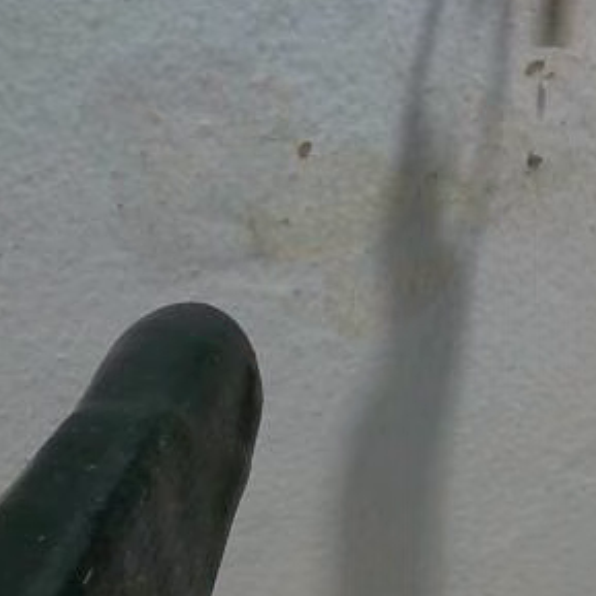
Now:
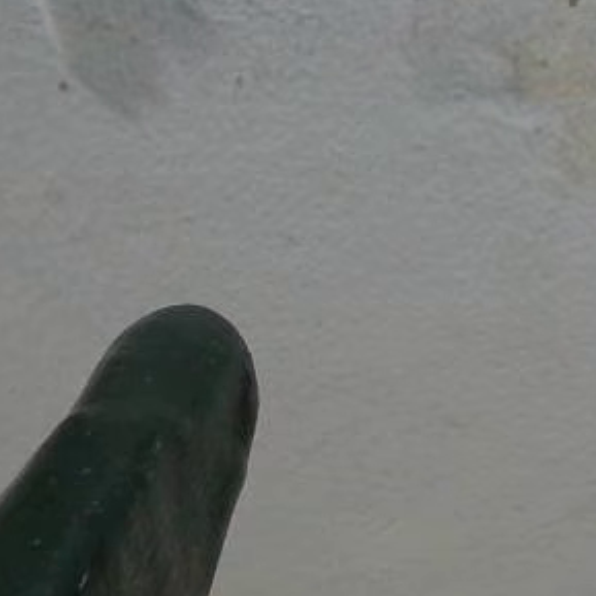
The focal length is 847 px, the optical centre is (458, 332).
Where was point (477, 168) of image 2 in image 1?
hidden
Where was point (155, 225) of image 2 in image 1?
out of view
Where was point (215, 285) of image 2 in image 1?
out of view
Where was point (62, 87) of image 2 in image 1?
out of view
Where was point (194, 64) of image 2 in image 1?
out of view
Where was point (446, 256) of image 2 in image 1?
hidden
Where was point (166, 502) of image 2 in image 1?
on the gripper
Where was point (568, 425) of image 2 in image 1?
[413, 592]
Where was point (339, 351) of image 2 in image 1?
hidden
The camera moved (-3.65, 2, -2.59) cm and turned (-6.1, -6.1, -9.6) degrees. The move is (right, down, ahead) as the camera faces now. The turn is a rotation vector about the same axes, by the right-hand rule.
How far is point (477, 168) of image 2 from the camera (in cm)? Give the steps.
Match in image 1: hidden, so can't triangulate
Depth by eye: about 24.3 cm
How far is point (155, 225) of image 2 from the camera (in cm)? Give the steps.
Match in image 1: out of view, so can't triangulate
Depth by eye: about 22.8 cm
